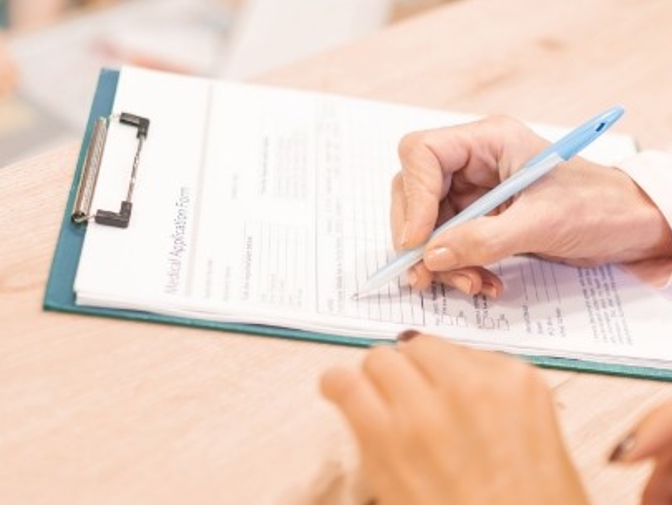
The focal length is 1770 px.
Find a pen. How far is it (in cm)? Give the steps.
Position in the image: (501, 193)
Opposite edges: (352, 296), (624, 110)
Apparent size = sqrt((624 - 352)**2 + (296 - 110)**2) = 330 px
True size ~ 14.5 cm
Depth = focal length * true size / apparent size = 1770 * 14.5 / 330 = 77.8 cm
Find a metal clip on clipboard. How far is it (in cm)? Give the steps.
Position in the image: (97, 166)
Opposite edges: (93, 220), (123, 113)
Apparent size = sqrt((123 - 93)**2 + (220 - 113)**2) = 111 px
True size ~ 4.8 cm
Depth = focal length * true size / apparent size = 1770 * 4.8 / 111 = 76.5 cm
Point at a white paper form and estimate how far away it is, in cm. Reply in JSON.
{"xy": [329, 228], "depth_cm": 79.6}
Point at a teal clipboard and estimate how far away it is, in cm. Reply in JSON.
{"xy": [73, 253], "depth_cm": 74.9}
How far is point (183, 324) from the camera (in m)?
0.734
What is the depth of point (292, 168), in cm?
82.6
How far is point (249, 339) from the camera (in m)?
0.737
